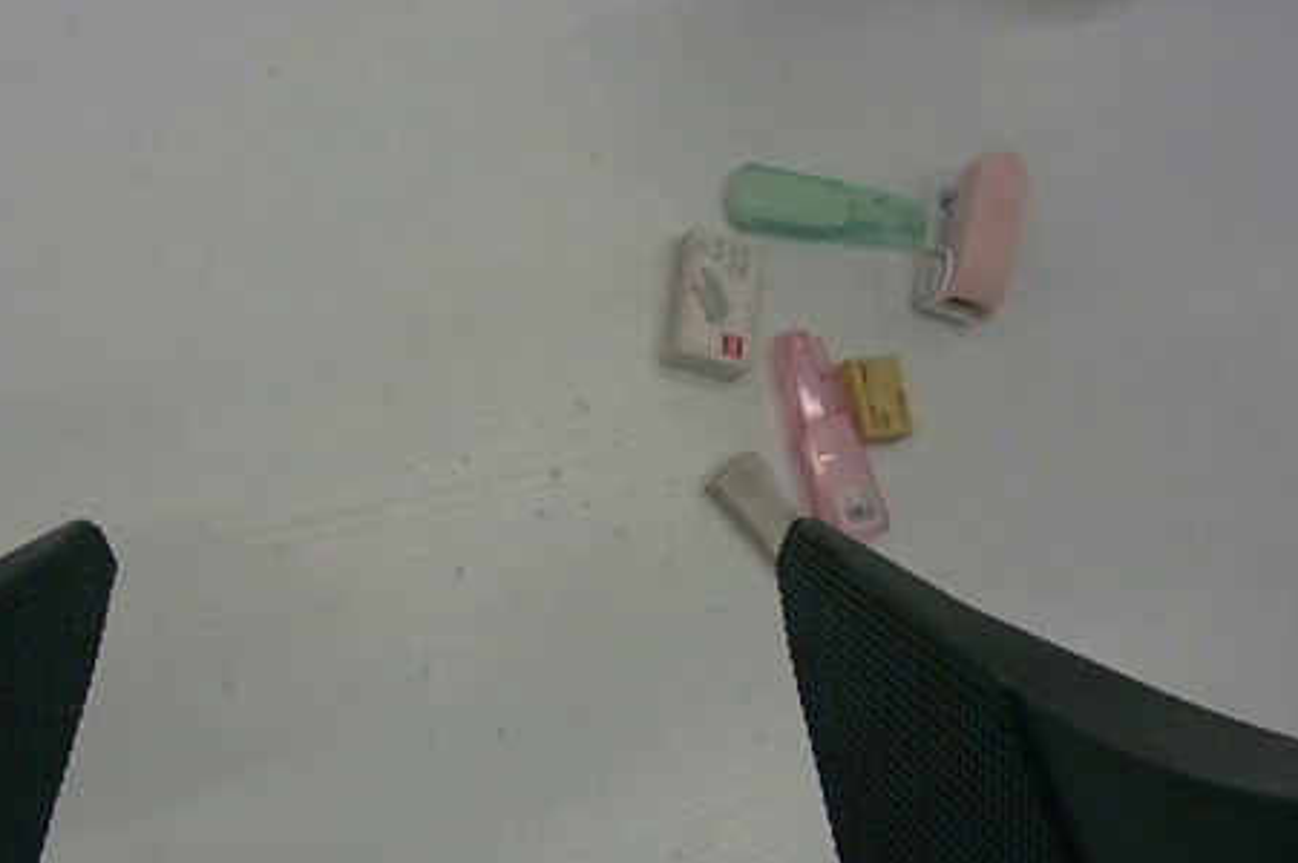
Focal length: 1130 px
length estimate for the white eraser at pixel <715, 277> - 5.4 centimetres
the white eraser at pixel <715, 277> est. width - 3.2 centimetres
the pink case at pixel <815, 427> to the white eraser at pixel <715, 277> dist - 6.8 centimetres
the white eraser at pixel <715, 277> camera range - 42.7 centimetres
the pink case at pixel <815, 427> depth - 42.4 centimetres
